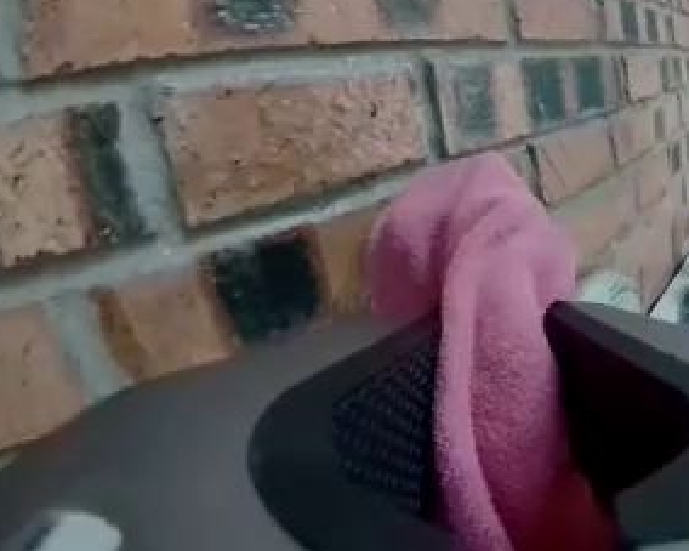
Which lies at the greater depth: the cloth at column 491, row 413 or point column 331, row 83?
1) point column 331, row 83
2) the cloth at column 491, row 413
1
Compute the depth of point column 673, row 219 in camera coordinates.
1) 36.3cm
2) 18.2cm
1
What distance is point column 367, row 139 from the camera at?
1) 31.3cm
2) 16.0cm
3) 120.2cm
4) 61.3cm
2
